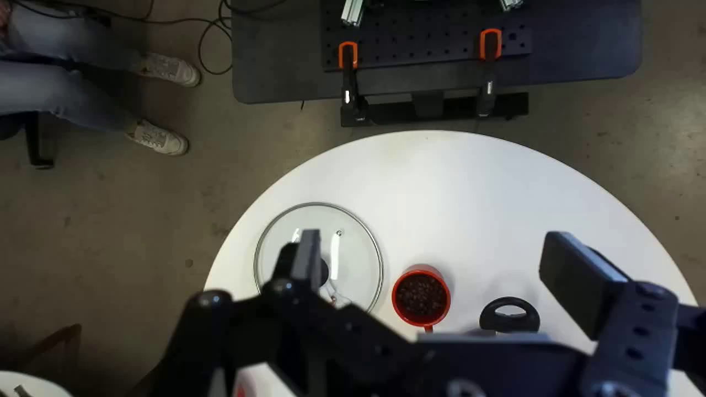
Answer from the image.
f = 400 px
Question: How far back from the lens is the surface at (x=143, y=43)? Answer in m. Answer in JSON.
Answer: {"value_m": 1.83}

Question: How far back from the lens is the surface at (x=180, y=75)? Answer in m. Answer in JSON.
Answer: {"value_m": 1.72}

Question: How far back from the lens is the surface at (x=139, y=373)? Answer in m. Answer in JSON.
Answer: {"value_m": 1.92}

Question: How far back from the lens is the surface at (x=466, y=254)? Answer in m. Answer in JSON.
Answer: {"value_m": 0.71}

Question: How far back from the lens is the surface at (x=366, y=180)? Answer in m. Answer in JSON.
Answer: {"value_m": 0.74}

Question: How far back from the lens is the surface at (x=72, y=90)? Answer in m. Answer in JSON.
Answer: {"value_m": 1.39}

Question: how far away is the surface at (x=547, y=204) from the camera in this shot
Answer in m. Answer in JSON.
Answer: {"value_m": 0.67}

